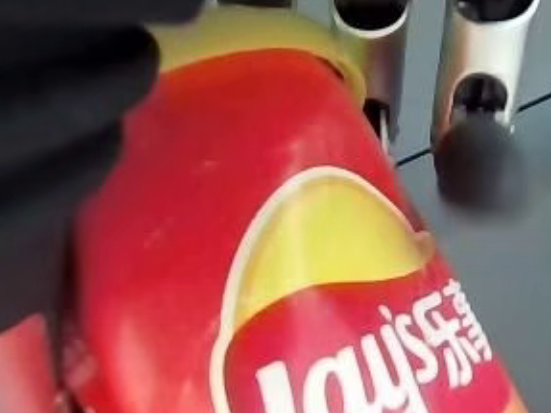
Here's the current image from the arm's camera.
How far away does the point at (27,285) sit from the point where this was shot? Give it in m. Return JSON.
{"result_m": 0.068}
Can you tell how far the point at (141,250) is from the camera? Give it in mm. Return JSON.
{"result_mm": 83}
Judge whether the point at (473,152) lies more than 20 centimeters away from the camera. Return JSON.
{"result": false}
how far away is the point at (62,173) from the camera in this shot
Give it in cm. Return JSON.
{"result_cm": 6.2}
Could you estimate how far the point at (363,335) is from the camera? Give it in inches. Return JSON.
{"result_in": 3.2}
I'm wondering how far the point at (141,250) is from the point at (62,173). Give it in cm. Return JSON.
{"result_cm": 2.3}
